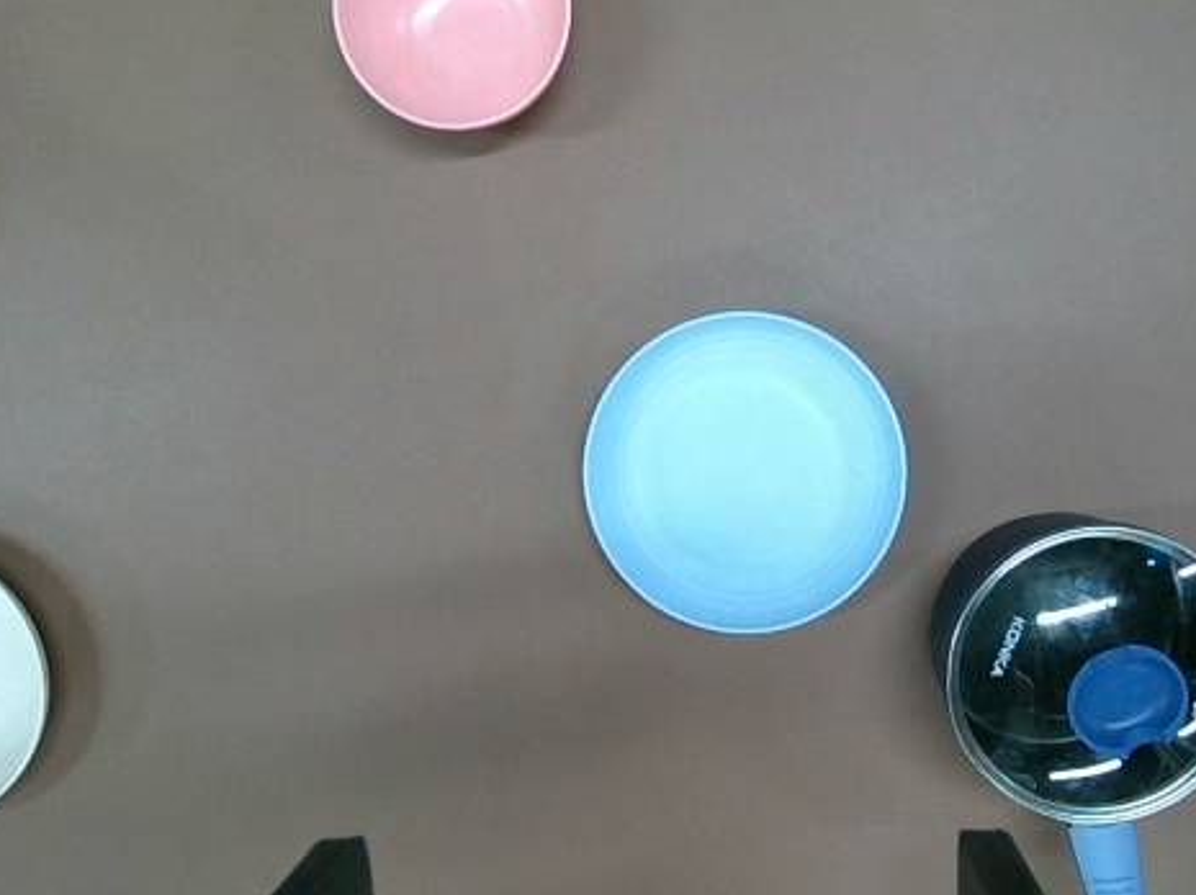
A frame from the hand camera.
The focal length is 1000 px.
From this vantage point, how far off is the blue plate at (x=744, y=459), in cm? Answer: 63.5 cm, roughly.
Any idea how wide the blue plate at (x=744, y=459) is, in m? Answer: Around 0.200 m, I'd say.
